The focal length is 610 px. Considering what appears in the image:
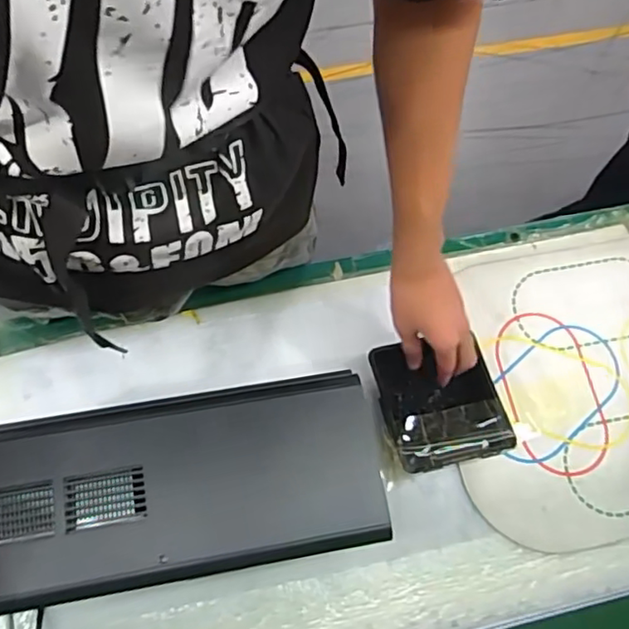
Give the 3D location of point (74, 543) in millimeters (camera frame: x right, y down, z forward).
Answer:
(-175, 167, 434)

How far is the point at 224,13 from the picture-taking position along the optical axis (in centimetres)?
28.2

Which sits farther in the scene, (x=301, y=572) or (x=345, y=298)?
(x=345, y=298)

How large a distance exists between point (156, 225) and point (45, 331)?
36.4cm

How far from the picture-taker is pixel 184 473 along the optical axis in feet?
1.50

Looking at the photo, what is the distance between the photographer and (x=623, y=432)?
0.69 m

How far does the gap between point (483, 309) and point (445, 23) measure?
414mm

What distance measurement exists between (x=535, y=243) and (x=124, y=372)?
0.52 m

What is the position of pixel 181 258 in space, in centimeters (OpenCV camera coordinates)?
(-9.6, -4.0, 43.2)

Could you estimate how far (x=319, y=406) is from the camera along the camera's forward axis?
1.547 ft

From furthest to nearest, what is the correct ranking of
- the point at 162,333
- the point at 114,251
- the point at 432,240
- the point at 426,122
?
the point at 162,333 → the point at 432,240 → the point at 426,122 → the point at 114,251

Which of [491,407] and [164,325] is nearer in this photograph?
[491,407]

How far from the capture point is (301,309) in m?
0.72

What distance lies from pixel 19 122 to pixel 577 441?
628mm

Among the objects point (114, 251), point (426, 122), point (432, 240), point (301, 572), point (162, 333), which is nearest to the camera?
point (114, 251)

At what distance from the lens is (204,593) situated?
60.1 centimetres

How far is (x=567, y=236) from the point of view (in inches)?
30.32

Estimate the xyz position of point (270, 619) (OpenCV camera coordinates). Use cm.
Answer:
(-4.4, 30.3, 59.7)

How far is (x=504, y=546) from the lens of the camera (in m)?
0.64

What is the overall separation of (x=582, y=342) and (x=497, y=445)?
0.649 ft

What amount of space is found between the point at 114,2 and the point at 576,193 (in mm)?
1931

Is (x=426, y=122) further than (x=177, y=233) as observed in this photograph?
Yes

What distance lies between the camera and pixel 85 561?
0.43 metres
